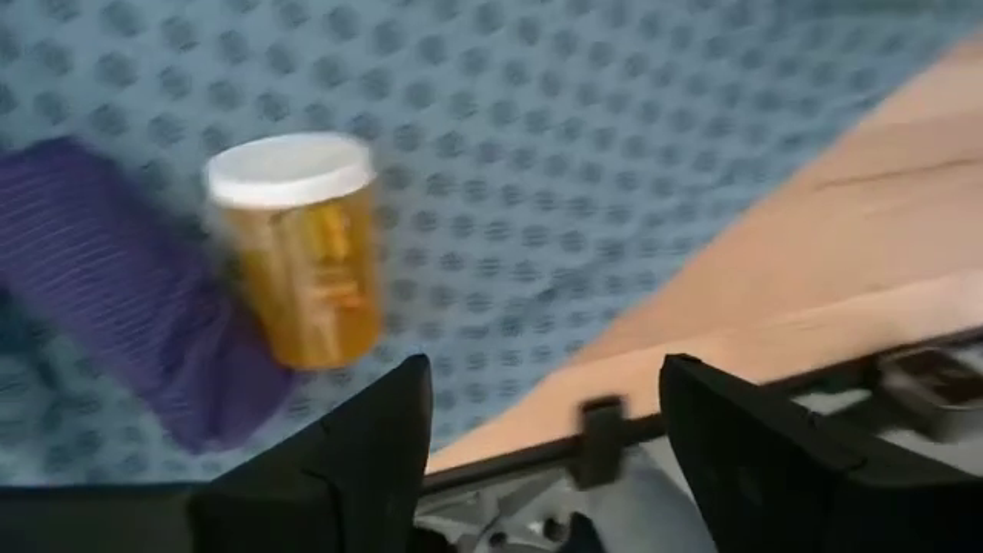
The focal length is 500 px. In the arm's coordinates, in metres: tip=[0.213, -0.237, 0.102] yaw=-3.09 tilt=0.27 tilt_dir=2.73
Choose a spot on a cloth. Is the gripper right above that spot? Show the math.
Cloth: pixel (581, 125)
Where the gripper would land: (463, 225)
Error right in the picture ≈ 0.046 m
Error up in the picture ≈ 0.035 m
Picture right, in the arm's axes = (cos(yaw), sin(yaw)) = (cos(-3.09), sin(-3.09)) = (-0.999, -0.052)
Picture up, in the arm's axes = (-sin(yaw), cos(yaw)) = (0.052, -0.999)
Move = error right × picture right + error up × picture up = 0.046 × (-0.999, -0.052) + 0.035 × (0.052, -0.999) = (-0.044, -0.037) m
New position = tip + move = (0.213, -0.237) + (-0.044, -0.037) = (0.169, -0.274) m
Distance to move = √((-0.044)² + (-0.037)²) = 0.057 m
Lined up (within 0.02 m)? 0.057 ≥ 0.02, so no
